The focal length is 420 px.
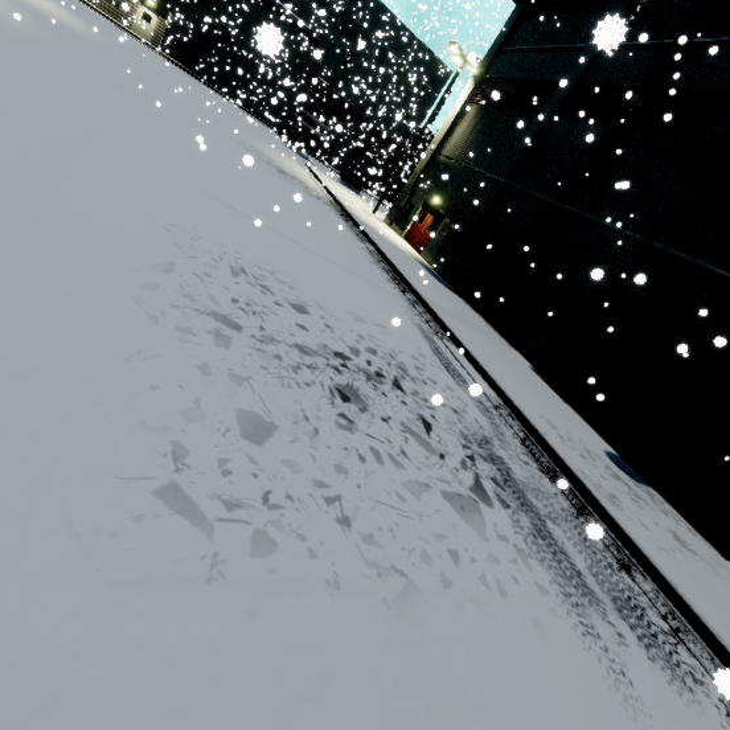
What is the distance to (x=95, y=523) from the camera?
7.85 ft

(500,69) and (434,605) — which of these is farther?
(500,69)

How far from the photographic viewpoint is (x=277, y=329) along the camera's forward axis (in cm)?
575

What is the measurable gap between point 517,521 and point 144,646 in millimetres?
4316

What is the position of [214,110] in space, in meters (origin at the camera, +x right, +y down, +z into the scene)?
(-8.91, -15.19, 25.82)

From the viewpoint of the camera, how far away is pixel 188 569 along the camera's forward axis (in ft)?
8.12

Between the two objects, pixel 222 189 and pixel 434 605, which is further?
pixel 222 189

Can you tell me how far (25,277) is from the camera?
3790mm

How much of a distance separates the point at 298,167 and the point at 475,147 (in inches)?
440

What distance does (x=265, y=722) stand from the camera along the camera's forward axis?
6.73 feet

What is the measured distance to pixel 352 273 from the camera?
36.9 ft

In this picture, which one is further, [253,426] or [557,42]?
[557,42]

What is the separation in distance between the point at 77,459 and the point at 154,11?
49.7 meters

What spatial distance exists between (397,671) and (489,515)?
2.58 metres

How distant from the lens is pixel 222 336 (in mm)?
4814

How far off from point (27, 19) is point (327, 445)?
1917cm

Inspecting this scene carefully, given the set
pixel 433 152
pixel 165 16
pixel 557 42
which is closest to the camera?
pixel 557 42

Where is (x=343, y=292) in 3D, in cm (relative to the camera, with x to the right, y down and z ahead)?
(-45, -154, 916)

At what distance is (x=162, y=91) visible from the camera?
18953mm

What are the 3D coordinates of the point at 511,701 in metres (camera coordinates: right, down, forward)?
(1.04, 2.39, 2.94)

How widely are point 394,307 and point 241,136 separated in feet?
56.4

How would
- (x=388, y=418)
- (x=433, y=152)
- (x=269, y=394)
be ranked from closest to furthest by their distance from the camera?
(x=269, y=394)
(x=388, y=418)
(x=433, y=152)

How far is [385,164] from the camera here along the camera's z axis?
49673 millimetres
